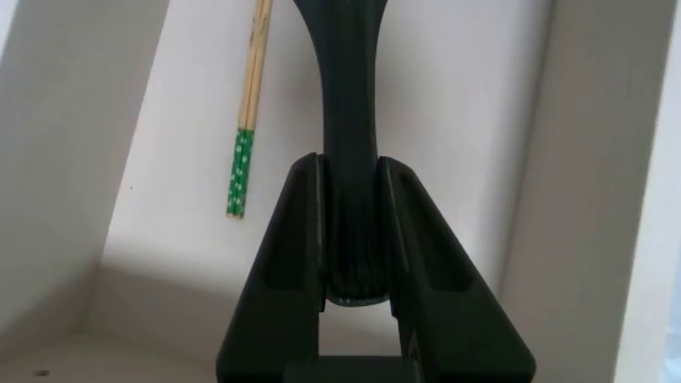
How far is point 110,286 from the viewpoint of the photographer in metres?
0.34

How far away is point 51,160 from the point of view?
252mm

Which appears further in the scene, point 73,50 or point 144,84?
point 144,84

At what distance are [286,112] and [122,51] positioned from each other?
0.14 meters

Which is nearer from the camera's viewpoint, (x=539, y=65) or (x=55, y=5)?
(x=55, y=5)

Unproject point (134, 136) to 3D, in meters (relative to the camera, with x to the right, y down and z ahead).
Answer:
(-0.181, -0.048, 0.338)

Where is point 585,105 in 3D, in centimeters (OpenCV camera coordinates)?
(15.4, -5.4, 25.5)

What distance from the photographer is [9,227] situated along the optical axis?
0.757 ft

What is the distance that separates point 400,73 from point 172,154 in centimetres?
21.0

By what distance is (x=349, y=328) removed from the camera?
0.31 m

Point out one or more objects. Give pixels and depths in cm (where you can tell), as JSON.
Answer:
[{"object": "black utensil", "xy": [347, 60]}, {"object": "chopsticks", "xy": [252, 95], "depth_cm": 34.3}]

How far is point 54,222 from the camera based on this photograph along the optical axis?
0.27 metres

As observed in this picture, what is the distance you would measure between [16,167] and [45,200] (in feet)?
0.12

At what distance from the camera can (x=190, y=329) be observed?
33.8 centimetres

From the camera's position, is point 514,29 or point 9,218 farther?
point 514,29

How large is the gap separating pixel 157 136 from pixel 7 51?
0.465 ft

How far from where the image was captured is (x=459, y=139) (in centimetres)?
34.2

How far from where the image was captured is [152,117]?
1.115ft
